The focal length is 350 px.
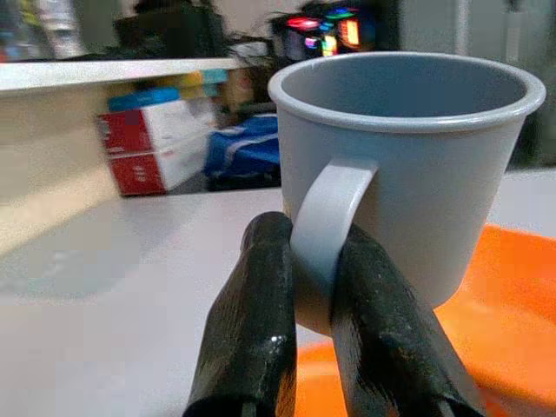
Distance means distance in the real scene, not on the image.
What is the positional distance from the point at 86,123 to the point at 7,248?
0.327m

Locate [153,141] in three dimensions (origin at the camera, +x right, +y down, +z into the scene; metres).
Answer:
(-0.292, -0.147, 0.820)

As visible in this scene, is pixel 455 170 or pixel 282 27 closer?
pixel 455 170

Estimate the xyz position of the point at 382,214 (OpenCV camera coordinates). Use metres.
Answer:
(0.029, 0.003, 0.099)

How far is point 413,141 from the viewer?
8.3 centimetres

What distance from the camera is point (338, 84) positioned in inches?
5.71

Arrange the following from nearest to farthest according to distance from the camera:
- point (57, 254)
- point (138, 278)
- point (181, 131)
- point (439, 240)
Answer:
point (439, 240) < point (138, 278) < point (57, 254) < point (181, 131)

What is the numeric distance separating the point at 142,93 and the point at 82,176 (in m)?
0.238

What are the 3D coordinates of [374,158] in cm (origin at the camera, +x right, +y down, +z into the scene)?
(2.4, -1.1, 8.8)

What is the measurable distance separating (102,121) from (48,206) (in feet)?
0.789

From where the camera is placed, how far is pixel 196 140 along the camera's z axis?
97.9cm

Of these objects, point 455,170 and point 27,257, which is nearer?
point 455,170

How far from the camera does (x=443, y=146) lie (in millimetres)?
85

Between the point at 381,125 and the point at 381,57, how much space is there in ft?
0.253

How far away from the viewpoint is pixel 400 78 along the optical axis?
0.146 m

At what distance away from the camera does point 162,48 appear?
0.933 metres

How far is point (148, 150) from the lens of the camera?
82.9 centimetres

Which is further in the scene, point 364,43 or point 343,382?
point 364,43

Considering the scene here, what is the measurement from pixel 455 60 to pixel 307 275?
0.109 m

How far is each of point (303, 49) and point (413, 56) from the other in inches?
44.45

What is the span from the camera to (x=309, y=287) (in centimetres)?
7.9

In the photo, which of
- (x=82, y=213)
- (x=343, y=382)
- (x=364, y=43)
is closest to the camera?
(x=343, y=382)

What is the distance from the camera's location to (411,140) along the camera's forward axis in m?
0.083
